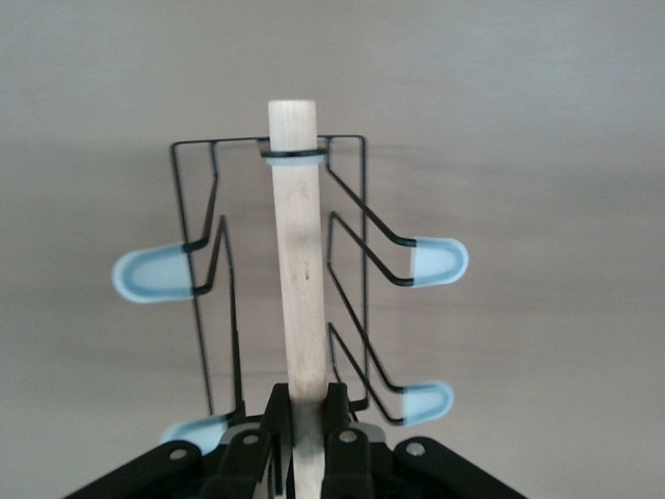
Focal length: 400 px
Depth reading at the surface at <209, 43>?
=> About 0.316 m.
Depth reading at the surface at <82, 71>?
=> About 0.323 m.
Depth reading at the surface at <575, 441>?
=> About 0.459 m.
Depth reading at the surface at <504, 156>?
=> About 0.345 m.
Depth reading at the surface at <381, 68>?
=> About 0.321 m.
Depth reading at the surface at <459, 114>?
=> About 0.334 m.
